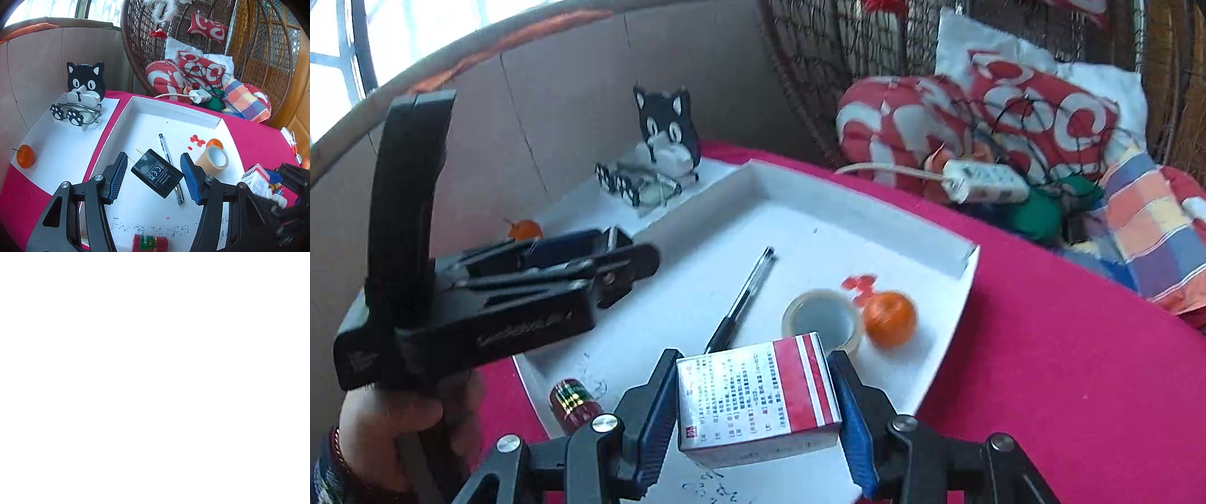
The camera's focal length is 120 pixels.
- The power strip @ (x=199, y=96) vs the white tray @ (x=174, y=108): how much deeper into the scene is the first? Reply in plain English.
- Looks like 10.8 cm.
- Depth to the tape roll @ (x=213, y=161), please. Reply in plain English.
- About 17.9 cm.
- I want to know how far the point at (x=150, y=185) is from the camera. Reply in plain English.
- I'd say 9.7 cm.
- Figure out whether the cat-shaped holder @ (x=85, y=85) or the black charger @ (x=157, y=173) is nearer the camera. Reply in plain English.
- The black charger is closer to the camera.
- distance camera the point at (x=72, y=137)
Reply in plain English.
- That's 20.7 cm.
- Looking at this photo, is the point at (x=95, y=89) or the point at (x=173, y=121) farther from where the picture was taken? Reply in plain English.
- The point at (x=173, y=121) is deeper.
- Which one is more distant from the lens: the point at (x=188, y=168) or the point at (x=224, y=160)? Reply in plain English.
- The point at (x=224, y=160), I'd say.
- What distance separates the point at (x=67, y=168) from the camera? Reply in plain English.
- Depth: 15.9 cm.
